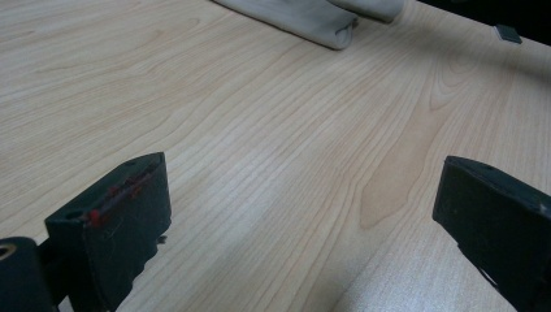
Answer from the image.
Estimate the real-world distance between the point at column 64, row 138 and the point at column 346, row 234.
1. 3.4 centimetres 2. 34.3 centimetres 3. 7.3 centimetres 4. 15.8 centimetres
4. 15.8 centimetres

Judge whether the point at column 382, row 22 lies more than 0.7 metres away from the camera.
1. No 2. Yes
1. No

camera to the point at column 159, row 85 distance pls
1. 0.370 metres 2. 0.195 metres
2. 0.195 metres

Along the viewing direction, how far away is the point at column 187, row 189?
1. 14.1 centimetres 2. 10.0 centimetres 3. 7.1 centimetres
1. 14.1 centimetres

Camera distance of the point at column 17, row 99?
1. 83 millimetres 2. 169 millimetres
2. 169 millimetres

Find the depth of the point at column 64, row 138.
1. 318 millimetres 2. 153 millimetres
2. 153 millimetres

